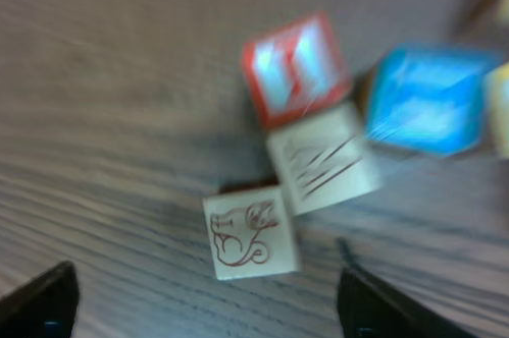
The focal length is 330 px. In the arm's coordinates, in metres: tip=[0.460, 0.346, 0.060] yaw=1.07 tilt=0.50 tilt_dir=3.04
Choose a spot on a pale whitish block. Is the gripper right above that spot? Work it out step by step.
Pale whitish block: at (246, 215)
Spot straight below the gripper: (221, 256)
Gap right in the image ≈ 0.010 m
Gap up in the image ≈ 0.016 m
Image right, in the arm's axes = (cos(yaw), sin(yaw)) = (cos(1.07), sin(1.07)) = (0.480, 0.877)
Image up, in the arm's axes = (-sin(yaw), cos(yaw)) = (-0.877, 0.480)
Move = gap right · image right + gap up · image up = 0.010 · (0.480, 0.877) + 0.016 · (-0.877, 0.480) = (-0.009, 0.016) m
New position = tip + move = (0.460, 0.346) + (-0.009, 0.016) = (0.451, 0.362) m
Length of the move = √((-0.009)² + 0.016²) = 0.018 m
Lined up (within 0.02 m)? 0.018 < 0.02, so yes
